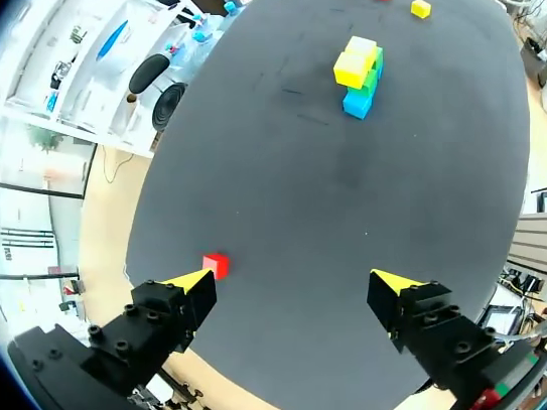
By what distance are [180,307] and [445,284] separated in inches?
11.97

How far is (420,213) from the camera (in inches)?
8.81

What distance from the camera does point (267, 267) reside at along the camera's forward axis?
300mm

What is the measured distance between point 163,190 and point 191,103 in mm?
190

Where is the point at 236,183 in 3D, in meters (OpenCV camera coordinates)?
(-0.058, -0.033, 0.327)

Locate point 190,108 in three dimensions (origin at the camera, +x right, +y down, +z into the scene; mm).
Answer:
(-175, -196, 383)

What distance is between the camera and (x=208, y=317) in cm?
33.8

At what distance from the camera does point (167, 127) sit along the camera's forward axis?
15.96 inches

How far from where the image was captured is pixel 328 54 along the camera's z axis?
0.281 m

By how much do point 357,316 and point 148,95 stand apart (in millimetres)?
1636

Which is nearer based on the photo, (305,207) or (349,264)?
(349,264)

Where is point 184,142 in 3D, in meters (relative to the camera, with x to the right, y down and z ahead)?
(-0.176, -0.120, 0.379)

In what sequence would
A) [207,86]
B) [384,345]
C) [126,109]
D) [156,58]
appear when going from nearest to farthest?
[384,345], [207,86], [156,58], [126,109]

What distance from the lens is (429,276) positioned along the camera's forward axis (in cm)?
21.2

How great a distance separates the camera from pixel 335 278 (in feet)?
0.859

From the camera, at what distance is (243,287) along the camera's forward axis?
1.026ft

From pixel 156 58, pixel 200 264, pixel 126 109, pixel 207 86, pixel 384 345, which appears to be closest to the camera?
pixel 384 345

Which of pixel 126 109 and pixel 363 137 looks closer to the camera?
pixel 363 137

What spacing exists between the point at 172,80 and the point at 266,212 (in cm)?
126.3

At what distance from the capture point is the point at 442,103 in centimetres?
21.0

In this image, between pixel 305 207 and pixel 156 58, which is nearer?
pixel 305 207

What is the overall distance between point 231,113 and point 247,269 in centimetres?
26.1

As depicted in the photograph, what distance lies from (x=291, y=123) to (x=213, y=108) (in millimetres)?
166
